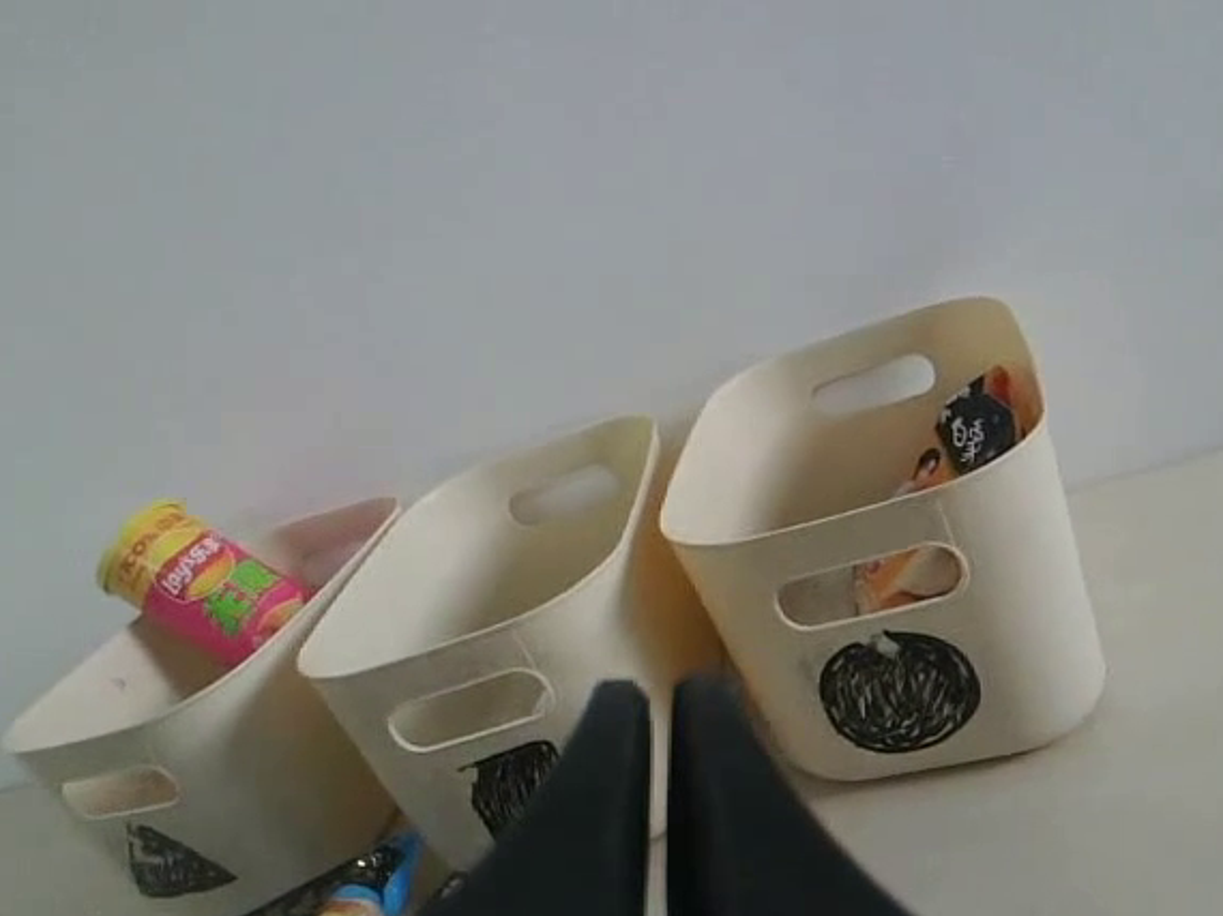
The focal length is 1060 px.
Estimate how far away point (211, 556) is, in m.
0.669
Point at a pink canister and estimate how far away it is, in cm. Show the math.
Position in the image: (196, 584)
Edge pixels: (170, 634), (228, 542)
Size in pixels = √((228 - 170)² + (634 - 542)²) = 109 px
Actual size ≈ 6.7 cm
Distance from the camera = focal length · actual size / size in pixels = 1060 · 6.7 / 109 = 65.2 cm
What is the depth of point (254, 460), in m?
0.742
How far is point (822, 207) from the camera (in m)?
0.606
